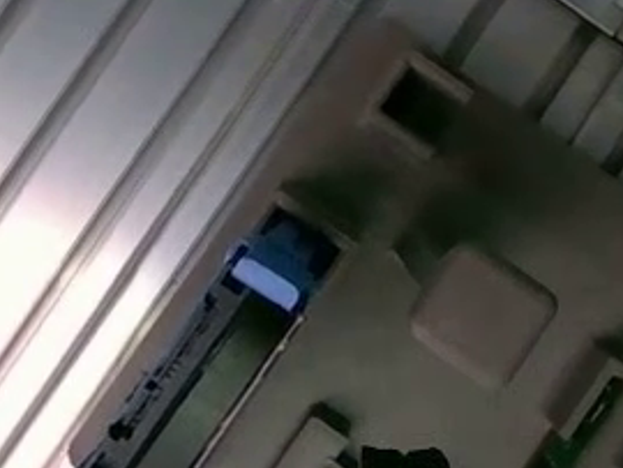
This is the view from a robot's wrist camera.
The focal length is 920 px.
[request] Find which of pixel (591, 374) and the disk at (183, 372) lies farther from the camera.
[reply] pixel (591, 374)
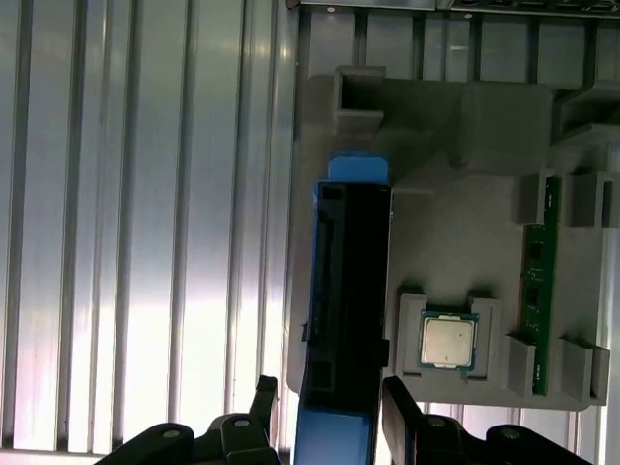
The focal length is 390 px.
[request] Find which of pixel (393, 417) and the processor chip at (447, 340) lies farther from the camera.
[reply] the processor chip at (447, 340)
